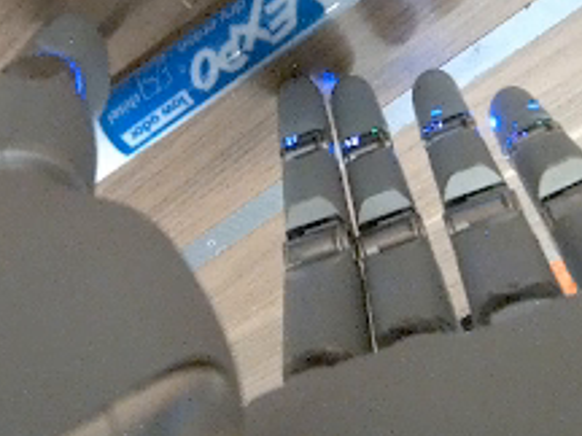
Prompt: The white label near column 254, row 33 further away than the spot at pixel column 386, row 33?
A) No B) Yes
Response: A

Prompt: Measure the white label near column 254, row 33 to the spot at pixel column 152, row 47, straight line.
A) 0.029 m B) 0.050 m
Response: A

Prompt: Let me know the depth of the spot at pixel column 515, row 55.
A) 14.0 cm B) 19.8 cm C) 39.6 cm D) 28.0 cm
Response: B

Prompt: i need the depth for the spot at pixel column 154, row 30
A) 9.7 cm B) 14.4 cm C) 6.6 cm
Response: B

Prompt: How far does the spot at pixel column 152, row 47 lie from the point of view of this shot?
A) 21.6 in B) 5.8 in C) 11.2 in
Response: B

